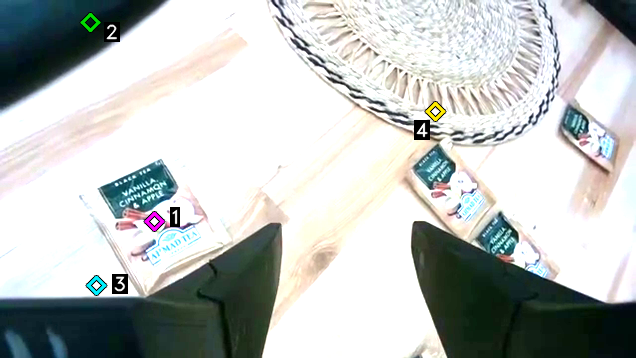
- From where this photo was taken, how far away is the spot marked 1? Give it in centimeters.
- 21.1 centimeters
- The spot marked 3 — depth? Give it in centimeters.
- 19.4 centimeters
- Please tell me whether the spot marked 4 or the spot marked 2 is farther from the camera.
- The spot marked 4
